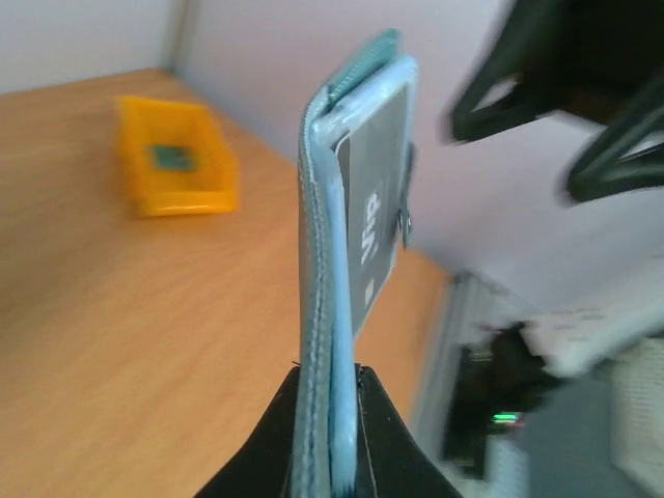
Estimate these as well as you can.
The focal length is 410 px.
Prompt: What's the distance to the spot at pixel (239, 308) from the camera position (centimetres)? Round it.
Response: 48 cm

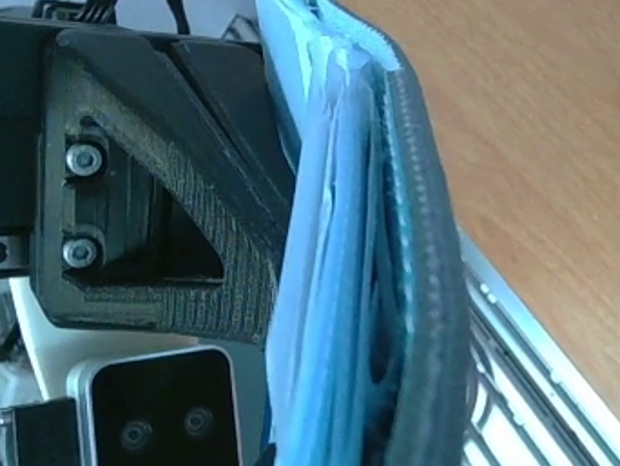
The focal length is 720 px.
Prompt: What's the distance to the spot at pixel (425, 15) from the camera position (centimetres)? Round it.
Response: 57 cm

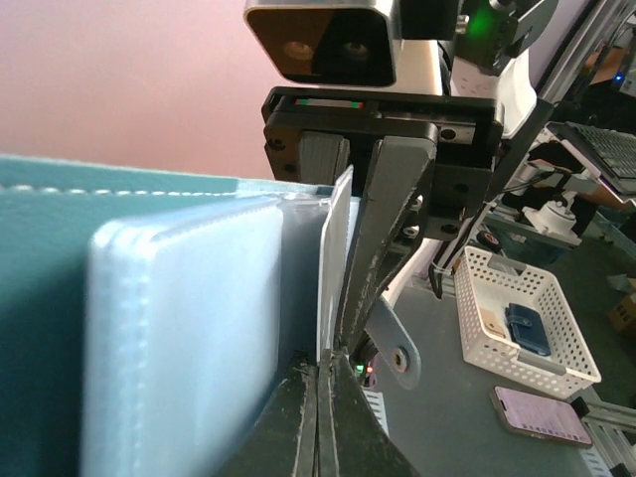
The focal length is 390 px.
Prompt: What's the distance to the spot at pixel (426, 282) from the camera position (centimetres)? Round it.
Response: 86 cm

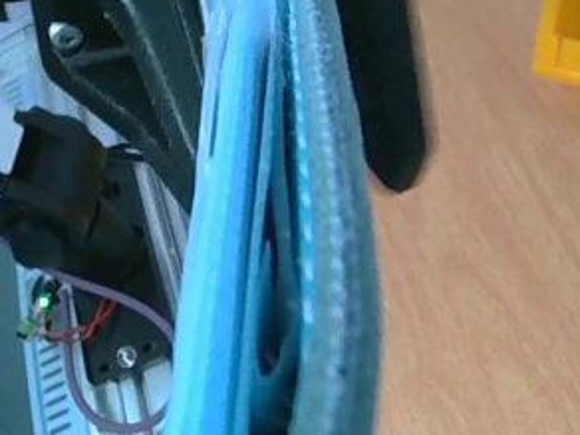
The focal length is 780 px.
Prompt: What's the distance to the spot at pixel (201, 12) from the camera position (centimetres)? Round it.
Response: 12 cm

